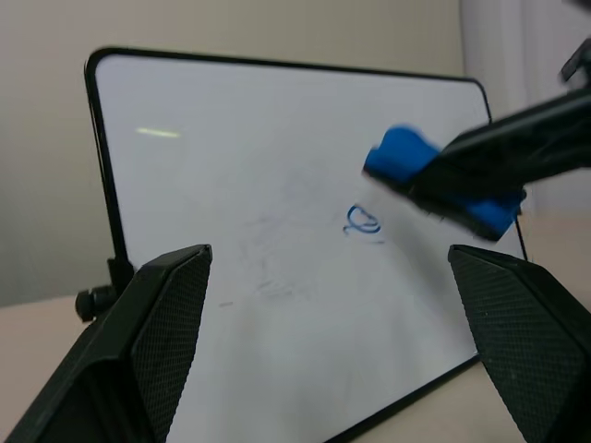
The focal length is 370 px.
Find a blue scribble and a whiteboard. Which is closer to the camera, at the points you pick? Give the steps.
Blue scribble: at (362, 222), depth ≈ 24.2 cm
Whiteboard: at (278, 240), depth ≈ 20.9 cm
Depths: 20.9 < 24.2
Answer: whiteboard
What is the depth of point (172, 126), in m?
0.194
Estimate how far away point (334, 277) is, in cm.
22.6
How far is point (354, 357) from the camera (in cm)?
22.4
